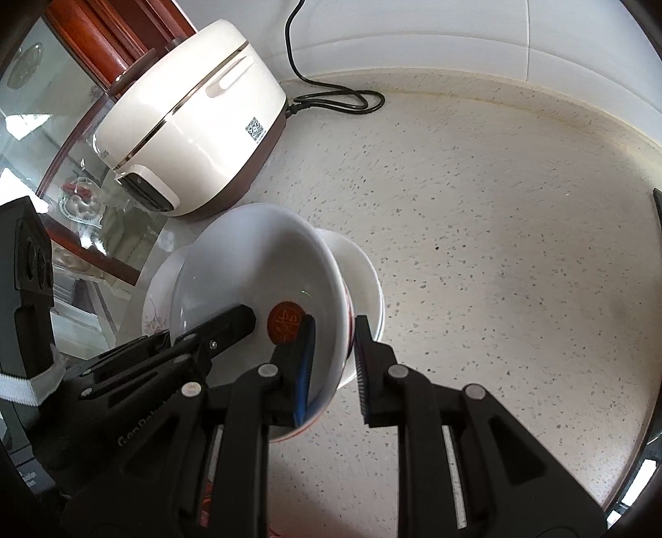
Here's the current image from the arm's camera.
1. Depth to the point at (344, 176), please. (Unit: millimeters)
About 272 mm.
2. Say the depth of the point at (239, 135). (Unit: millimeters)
It's 251 mm away.
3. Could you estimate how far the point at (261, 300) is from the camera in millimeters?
It's 155 mm away.
